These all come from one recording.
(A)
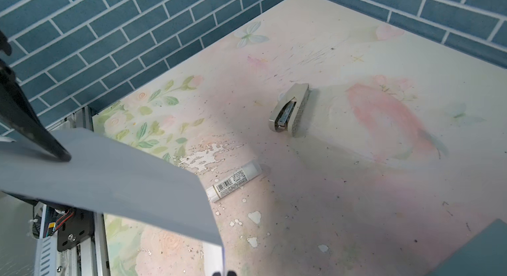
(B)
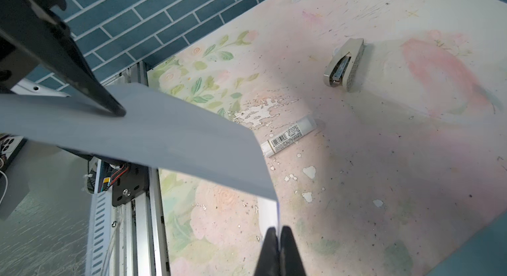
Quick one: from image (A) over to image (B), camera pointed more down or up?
down
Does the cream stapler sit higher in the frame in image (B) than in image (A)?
yes
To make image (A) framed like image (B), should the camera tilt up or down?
down
